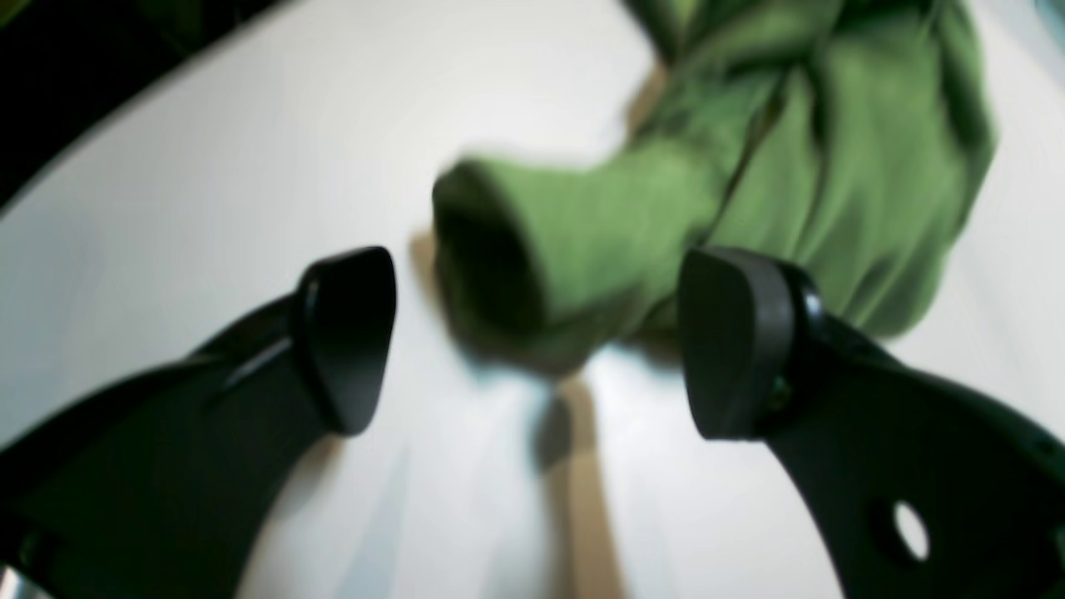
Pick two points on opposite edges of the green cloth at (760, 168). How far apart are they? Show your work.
Real size ≈ 17.1 cm
Edge pixels: (434, 201), (994, 146)
Size in the image = sqrt((994 - 434)^2 + (201 - 146)^2) = 563 px
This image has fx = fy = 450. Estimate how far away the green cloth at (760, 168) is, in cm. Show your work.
Depth = focal length * real size / size in the image = 450 * 17.1 / 563 = 13.7 cm
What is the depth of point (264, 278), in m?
0.161
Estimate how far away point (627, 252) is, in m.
0.121
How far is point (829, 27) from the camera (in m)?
0.141
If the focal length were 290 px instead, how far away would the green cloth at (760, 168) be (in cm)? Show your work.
Depth = focal length * real size / size in the image = 290 * 17.1 / 563 = 8.8 cm
